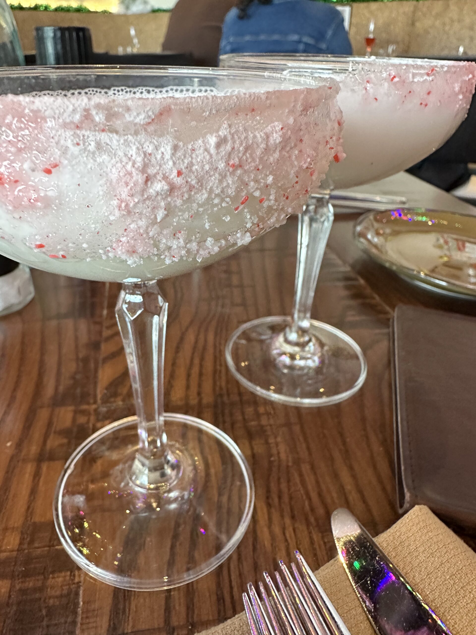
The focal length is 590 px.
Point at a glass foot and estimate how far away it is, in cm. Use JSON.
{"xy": [154, 516], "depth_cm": 20.8}
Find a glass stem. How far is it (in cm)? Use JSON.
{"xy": [146, 380], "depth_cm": 20.7}
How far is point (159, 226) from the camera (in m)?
0.137
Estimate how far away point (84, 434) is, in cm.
22.2
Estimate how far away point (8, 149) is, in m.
0.125
